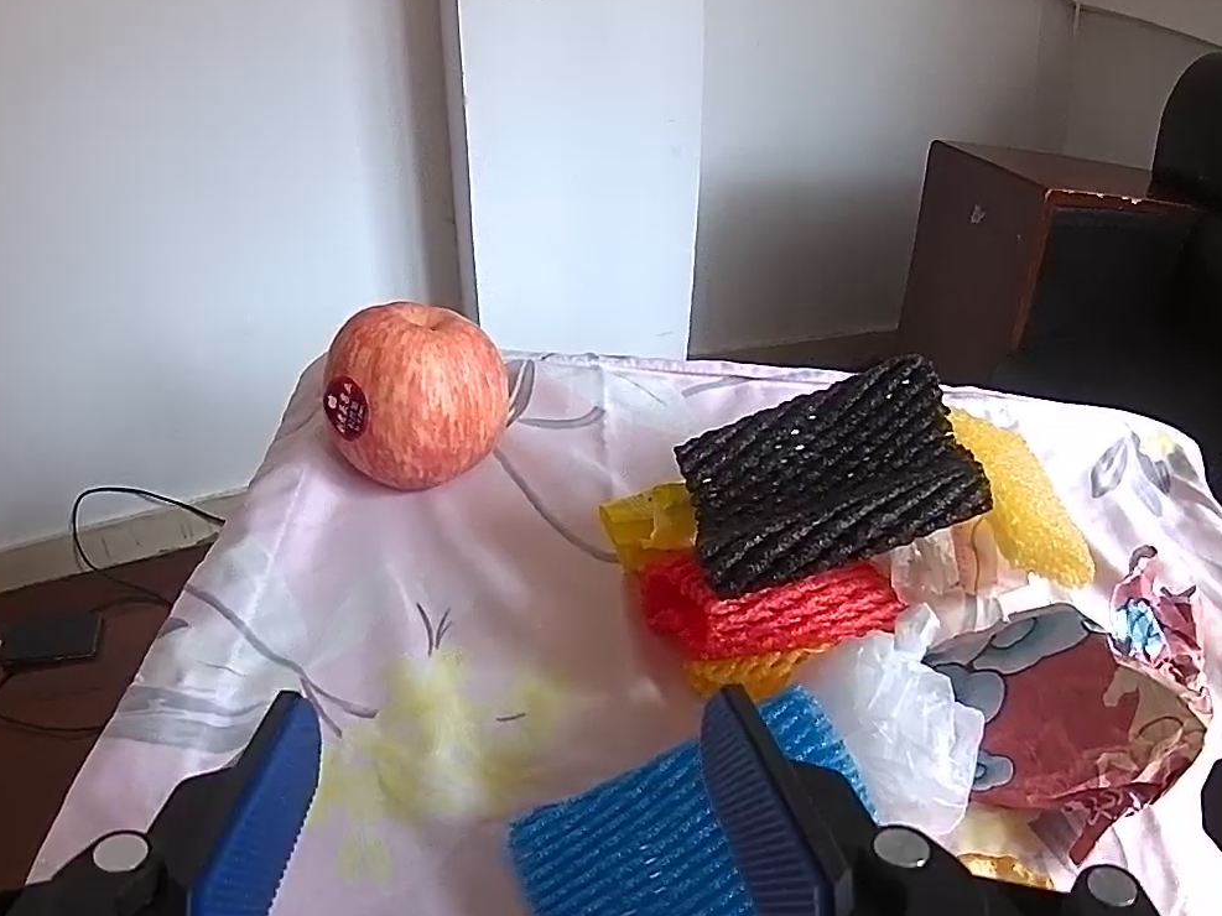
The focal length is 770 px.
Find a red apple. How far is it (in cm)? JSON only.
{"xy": [417, 395], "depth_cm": 30.1}
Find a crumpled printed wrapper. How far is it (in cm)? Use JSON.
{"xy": [1077, 723], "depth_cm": 17.5}
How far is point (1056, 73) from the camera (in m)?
1.056
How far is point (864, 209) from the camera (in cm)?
116.3
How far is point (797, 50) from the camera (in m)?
0.953
